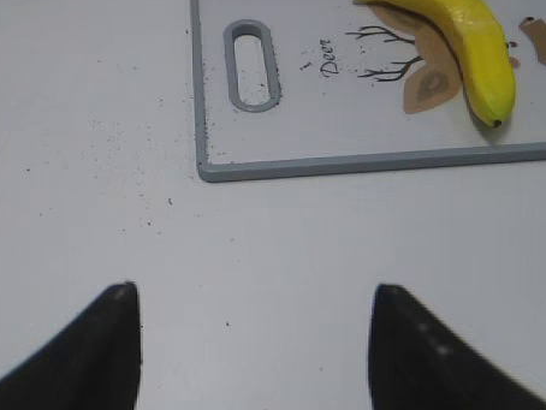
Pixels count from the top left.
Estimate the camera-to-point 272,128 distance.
17.6 inches
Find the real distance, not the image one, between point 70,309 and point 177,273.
2.7 inches
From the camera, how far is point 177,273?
15.0 inches
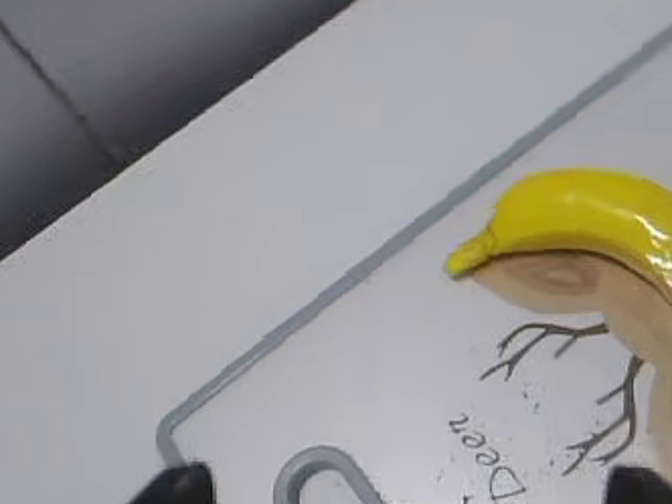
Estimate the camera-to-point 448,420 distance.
16.6 inches
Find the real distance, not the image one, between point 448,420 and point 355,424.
1.7 inches
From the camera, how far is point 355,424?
17.1 inches
